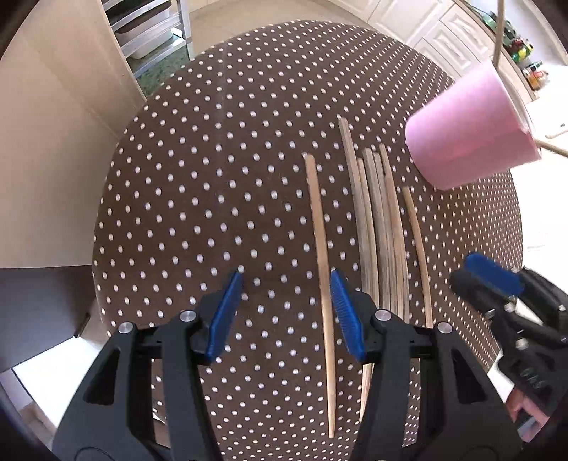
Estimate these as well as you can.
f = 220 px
1. Could you figure out which of the point at column 463, row 146 and the point at column 223, row 308 is farther away?
The point at column 463, row 146.
2. Along the viewing direction, how far away is the point at column 390, row 86?
16.9 centimetres.
3. Which of the point at column 324, row 131 and the point at column 231, row 271 is at the greater distance from the camera?
The point at column 324, row 131.
4. Is the point at column 277, row 378 located more distant from the camera compared to the point at column 359, row 352?
Yes.
5. Any idea how far the point at column 277, row 378 is from the point at column 324, row 131?
17.1 centimetres.
